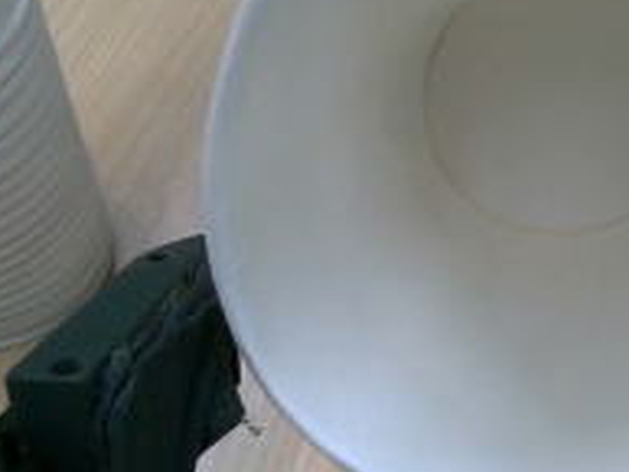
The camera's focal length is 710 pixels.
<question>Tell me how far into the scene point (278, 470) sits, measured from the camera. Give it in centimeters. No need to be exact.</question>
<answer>21 centimeters or so.</answer>
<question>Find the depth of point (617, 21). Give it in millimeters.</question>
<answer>Roughly 89 millimeters.</answer>
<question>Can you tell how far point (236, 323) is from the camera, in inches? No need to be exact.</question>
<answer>That's 3 inches.</answer>
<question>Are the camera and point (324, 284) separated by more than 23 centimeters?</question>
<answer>No.</answer>
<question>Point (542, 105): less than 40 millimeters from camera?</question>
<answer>No.</answer>
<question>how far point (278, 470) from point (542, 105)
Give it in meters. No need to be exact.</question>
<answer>Looks like 0.15 meters.</answer>
